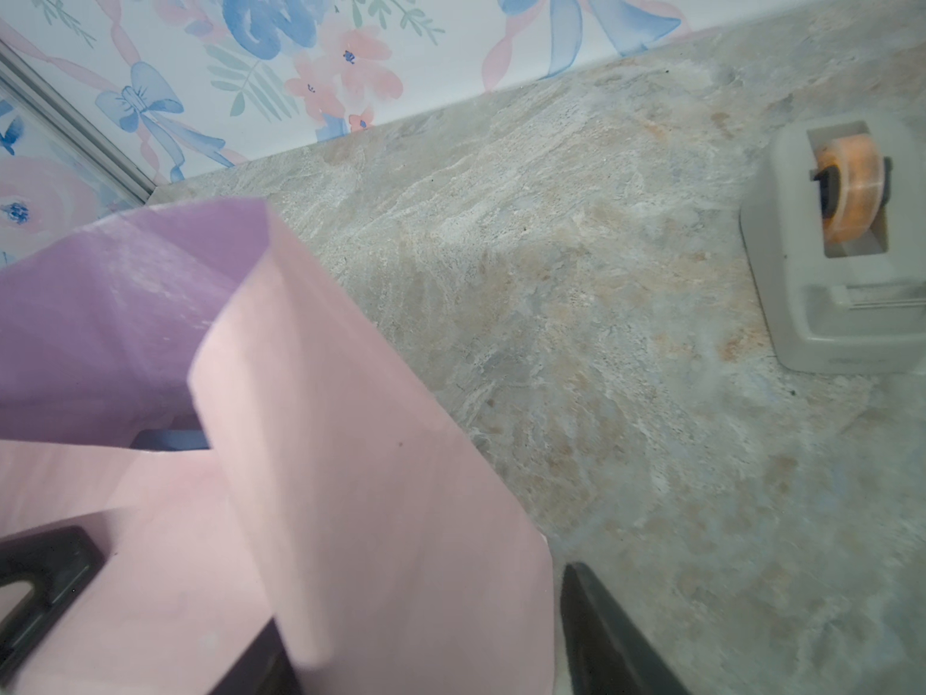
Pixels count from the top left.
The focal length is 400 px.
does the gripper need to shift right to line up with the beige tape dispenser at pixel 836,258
yes
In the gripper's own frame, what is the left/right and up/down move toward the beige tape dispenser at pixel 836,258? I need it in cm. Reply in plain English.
In the gripper's own frame, pointing the fingers straight at the beige tape dispenser at pixel 836,258 calls for a shift of 18.2 cm to the right and 4.2 cm up.
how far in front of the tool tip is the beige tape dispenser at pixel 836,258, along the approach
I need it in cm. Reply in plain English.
Along the tool axis, the beige tape dispenser at pixel 836,258 sits beyond the tool tip by 12.2 cm.
